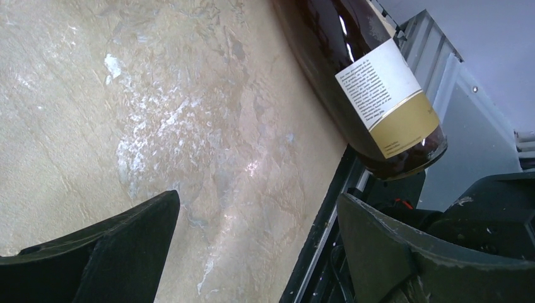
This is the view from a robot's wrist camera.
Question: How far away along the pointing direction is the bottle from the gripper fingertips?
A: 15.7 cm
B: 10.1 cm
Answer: B

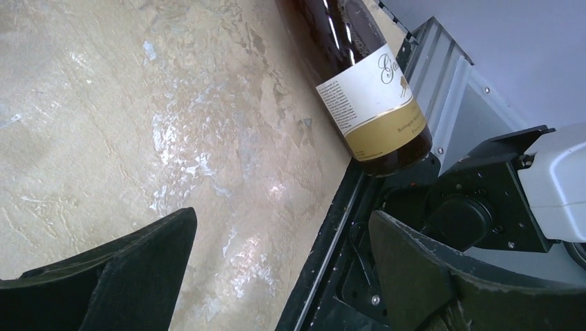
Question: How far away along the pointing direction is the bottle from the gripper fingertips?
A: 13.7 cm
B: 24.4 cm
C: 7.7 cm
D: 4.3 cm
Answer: A

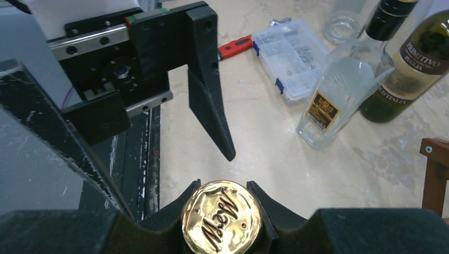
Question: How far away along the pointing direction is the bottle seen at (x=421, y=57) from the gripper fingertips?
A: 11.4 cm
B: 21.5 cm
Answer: B

